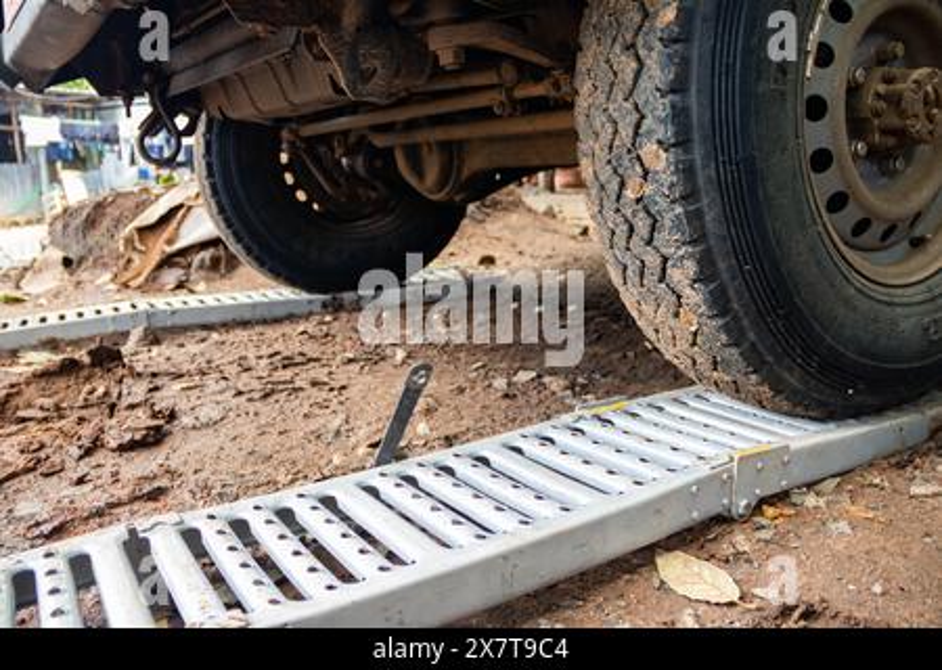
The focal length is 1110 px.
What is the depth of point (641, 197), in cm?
155.5
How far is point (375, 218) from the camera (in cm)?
271.0
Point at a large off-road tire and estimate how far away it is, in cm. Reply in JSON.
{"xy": [310, 214], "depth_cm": 262.0}
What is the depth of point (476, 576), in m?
1.408
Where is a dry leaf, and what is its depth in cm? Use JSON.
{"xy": [696, 578], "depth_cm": 147.9}
